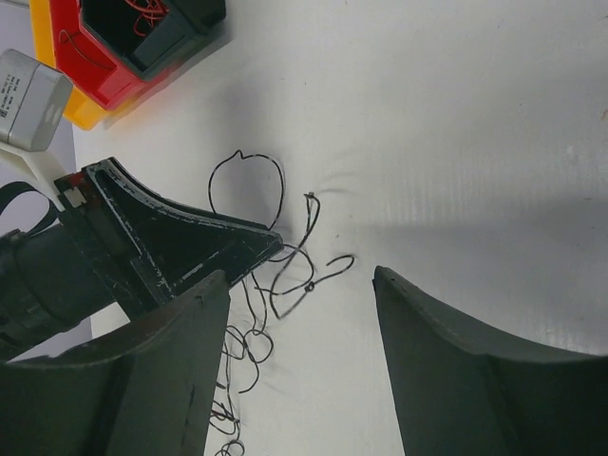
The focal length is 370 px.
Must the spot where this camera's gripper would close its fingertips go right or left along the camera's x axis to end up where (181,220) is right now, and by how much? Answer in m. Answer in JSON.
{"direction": "left", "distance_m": 0.071}

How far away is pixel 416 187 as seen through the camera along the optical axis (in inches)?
7.43

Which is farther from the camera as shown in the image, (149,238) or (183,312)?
(149,238)

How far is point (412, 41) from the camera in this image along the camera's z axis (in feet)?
0.60

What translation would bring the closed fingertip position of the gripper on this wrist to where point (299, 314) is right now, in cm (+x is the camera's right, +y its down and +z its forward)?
(-0.2, 4.1, 11.5)

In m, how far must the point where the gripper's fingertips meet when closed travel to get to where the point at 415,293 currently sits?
0.05

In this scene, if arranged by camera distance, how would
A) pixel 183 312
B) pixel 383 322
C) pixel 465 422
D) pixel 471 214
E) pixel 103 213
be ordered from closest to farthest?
1. pixel 465 422
2. pixel 183 312
3. pixel 383 322
4. pixel 471 214
5. pixel 103 213

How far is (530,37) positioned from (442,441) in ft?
0.50

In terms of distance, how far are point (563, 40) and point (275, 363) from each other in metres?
0.26

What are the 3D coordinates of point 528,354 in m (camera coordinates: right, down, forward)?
(0.039, 0.021, 0.064)

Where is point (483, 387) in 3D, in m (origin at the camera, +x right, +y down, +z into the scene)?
(0.029, 0.026, 0.061)

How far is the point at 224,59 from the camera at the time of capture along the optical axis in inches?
12.02

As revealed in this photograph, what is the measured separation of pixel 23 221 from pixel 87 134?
0.25 m

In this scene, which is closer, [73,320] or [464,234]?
[464,234]

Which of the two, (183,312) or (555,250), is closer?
(183,312)

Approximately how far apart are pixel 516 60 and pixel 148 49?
0.29 meters

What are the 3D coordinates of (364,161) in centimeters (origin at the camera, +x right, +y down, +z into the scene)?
(3.4, -4.1, 21.2)

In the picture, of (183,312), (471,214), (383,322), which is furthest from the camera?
(471,214)

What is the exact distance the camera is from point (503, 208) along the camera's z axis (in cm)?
15.9

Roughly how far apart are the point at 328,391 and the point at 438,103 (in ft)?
0.63

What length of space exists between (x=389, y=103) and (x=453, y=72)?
0.118 ft

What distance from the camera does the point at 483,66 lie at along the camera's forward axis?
16.0cm

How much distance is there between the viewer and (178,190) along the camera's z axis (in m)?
0.39

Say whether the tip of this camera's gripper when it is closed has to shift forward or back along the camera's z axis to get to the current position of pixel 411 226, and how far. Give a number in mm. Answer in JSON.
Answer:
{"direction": "forward", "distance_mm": 43}

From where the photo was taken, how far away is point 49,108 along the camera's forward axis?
18.4cm

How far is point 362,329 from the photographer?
8.78 inches

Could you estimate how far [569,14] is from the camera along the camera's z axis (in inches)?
5.40
